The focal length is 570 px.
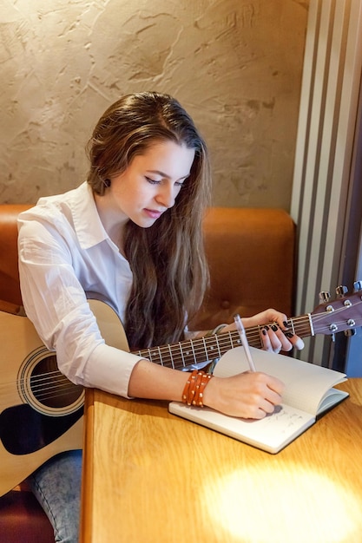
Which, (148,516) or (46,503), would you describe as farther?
(46,503)

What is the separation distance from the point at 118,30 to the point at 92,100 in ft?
0.68

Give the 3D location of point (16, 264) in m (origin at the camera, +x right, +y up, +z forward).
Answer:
(-0.45, 0.02, 1.56)

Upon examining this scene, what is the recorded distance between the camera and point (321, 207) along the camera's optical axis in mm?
1565

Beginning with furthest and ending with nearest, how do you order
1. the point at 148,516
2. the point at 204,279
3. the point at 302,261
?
1. the point at 302,261
2. the point at 204,279
3. the point at 148,516

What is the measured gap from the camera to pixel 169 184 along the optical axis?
3.87 ft

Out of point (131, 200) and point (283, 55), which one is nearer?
point (131, 200)

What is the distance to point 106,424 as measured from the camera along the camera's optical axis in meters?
0.96

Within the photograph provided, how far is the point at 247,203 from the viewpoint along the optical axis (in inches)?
71.7

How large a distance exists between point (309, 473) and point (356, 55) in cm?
99

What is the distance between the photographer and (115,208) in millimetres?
1285

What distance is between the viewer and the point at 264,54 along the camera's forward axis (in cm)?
169

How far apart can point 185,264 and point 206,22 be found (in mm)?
752

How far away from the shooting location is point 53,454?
123 cm

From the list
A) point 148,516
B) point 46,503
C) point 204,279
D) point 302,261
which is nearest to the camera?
point 148,516

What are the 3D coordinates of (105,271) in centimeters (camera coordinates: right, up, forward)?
(-17, 0, 131)

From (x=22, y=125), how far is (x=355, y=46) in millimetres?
948

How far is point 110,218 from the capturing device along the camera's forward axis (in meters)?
1.30

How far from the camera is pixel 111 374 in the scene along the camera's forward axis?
1.05 m

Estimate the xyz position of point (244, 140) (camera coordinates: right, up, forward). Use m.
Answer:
(0.20, 0.41, 1.76)

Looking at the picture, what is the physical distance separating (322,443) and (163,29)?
49.1 inches

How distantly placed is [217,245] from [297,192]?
33 centimetres
